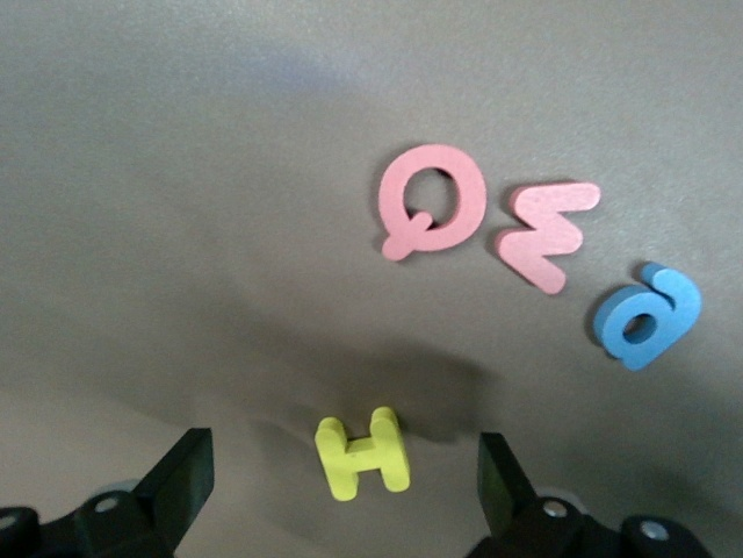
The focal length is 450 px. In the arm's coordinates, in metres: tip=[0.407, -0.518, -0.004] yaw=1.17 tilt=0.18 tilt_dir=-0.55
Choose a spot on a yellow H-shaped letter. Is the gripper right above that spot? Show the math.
Yellow H-shaped letter: at (344, 458)
Spot straight below the gripper: (346, 454)
Gap right in the image ≈ 0.000 m
Gap up in the image ≈ 0.000 m
Image right, in the arm's axes = (cos(yaw), sin(yaw)) = (cos(1.17), sin(1.17)) = (0.390, 0.921)
Image up, in the arm's axes = (-sin(yaw), cos(yaw)) = (-0.921, 0.390)
Move = gap right × image right + gap up × image up = 0.000 × (0.390, 0.921) + 0.000 × (-0.921, 0.390) = (0.000, 0.000) m
Goal = tip + move = (0.407, -0.518) + (0.000, 0.000) = (0.407, -0.518) m
Length of the move = √(0.000² + 0.000²) = 0.000 m
Lined up (within 0.02 m)? 0.000 < 0.02, so yes
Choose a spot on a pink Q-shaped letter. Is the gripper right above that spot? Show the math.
Pink Q-shaped letter: at (411, 235)
Spot straight below the gripper: (346, 454)
Gap right in the image ≈ 0.023 m
Gap up in the image ≈ 0.081 m
Image right, in the arm's axes = (cos(yaw), sin(yaw)) = (cos(1.17), sin(1.17)) = (0.390, 0.921)
Image up, in the arm's axes = (-sin(yaw), cos(yaw)) = (-0.921, 0.390)
Move = gap right × image right + gap up × image up = 0.023 × (0.390, 0.921) + 0.081 × (-0.921, 0.390) = (-0.066, 0.053) m
Goal = tip + move = (0.407, -0.518) + (-0.066, 0.053) = (0.341, -0.465) m
Length of the move = √((-0.066)² + 0.053²) = 0.085 m
Lined up (within 0.02 m)? 0.085 ≥ 0.02, so no
